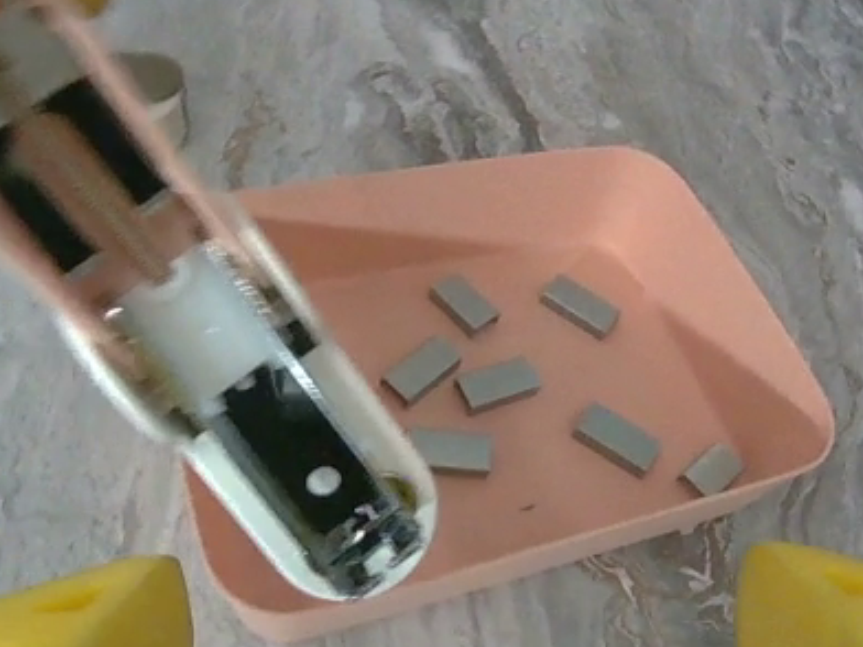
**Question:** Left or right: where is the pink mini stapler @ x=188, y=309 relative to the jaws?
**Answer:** left

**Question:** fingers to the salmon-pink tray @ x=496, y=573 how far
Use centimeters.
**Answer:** 13.7 cm

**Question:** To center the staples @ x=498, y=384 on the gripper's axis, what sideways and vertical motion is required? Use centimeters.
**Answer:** 1.4 cm right / 8.3 cm down

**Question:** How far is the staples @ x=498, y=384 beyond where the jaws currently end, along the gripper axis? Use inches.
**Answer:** 6.6 in

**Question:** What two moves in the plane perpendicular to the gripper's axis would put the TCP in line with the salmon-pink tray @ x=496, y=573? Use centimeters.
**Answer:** 1.0 cm right / 9.5 cm down

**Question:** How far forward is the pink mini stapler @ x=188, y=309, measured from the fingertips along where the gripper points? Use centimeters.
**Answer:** 3.0 cm

